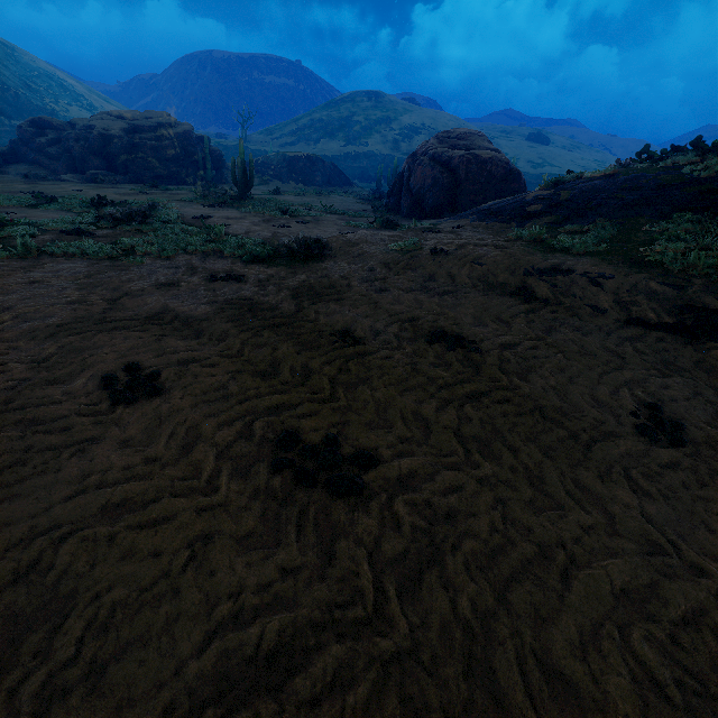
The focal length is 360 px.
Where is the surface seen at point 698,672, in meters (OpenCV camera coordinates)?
(1.66, 1.53, 1.75)

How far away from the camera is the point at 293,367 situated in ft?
13.2

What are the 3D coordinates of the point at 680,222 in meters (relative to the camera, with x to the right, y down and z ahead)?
(6.87, -2.91, 7.67)

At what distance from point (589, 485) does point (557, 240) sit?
21.3ft

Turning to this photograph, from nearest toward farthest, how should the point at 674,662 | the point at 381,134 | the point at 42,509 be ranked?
the point at 674,662, the point at 42,509, the point at 381,134

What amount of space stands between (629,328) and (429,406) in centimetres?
384

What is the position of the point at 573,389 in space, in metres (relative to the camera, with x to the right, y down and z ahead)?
(2.32, 0.33, 3.88)

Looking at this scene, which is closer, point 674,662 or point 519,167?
point 674,662

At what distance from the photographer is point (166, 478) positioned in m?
2.54

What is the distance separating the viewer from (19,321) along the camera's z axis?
4660mm

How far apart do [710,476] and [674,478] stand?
370mm

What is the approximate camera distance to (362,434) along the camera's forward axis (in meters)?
3.08

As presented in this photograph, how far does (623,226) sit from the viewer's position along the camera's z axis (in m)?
8.55

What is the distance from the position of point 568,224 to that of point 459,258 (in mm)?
4171

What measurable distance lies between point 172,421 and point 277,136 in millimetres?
86419

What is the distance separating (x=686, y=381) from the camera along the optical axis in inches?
165

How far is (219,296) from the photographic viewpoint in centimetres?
597

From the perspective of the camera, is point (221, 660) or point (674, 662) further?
point (674, 662)

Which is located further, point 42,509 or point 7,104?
point 7,104

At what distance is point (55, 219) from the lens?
1057 cm

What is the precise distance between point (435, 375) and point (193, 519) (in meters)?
2.72

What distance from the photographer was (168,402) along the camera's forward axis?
3.31 meters

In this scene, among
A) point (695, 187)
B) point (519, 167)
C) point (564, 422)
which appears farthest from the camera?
point (519, 167)
